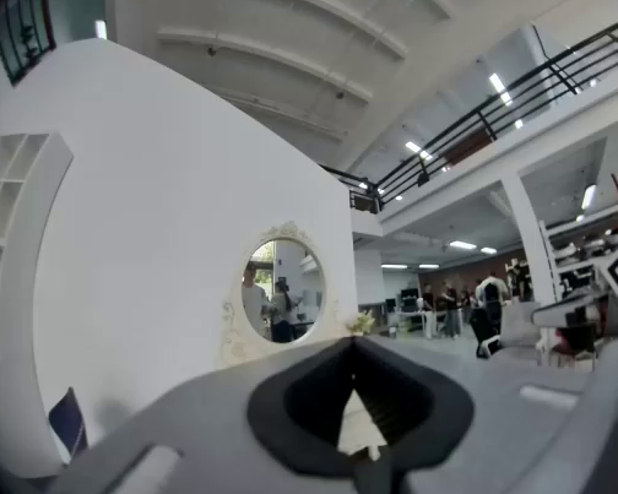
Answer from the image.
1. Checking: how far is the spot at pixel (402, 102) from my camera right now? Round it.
~270 centimetres
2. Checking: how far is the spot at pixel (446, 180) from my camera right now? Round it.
~194 centimetres
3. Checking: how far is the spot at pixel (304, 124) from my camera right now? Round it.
~409 centimetres
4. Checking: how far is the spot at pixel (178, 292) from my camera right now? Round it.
~72 centimetres
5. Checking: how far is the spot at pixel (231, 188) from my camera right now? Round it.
~93 centimetres
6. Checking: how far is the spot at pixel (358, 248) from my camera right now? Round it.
~407 centimetres
